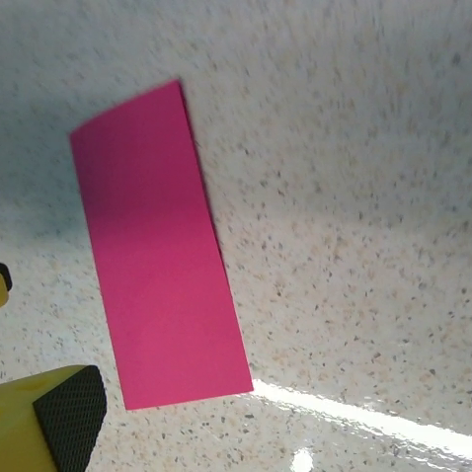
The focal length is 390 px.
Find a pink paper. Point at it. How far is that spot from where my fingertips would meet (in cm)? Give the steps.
Where the fingertips would meet: at (288, 384), depth ≈ 9.3 cm
Pink paper: at (164, 285), depth ≈ 24.1 cm
Forward = object depth − fingertip depth = 24.1 − 9.3 = 14.8 cm
Right of the fingertips ≈ -7.5 cm
Down from the fingertips ≈ -0.7 cm
Distance = √(forward² + right² + down²) = √(14.8² + (-7.5)² + (-0.7)²) = 16.6 cm
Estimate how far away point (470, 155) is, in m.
0.174
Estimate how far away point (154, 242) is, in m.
0.245
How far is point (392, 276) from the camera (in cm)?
18.7
